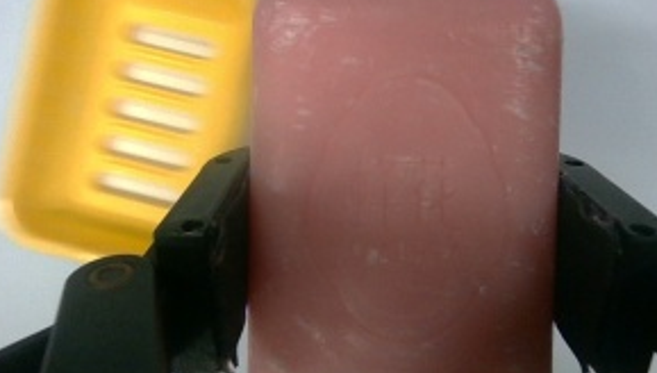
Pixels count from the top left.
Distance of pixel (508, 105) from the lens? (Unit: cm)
Maybe 6.9 cm.
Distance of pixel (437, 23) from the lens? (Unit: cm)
Maybe 6.9 cm.
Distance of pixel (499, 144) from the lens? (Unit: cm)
Maybe 7.0 cm.
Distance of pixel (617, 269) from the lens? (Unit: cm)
Maybe 6.6 cm.
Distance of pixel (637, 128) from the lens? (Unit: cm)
Maybe 22.6 cm.
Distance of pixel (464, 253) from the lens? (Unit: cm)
Maybe 7.4 cm.
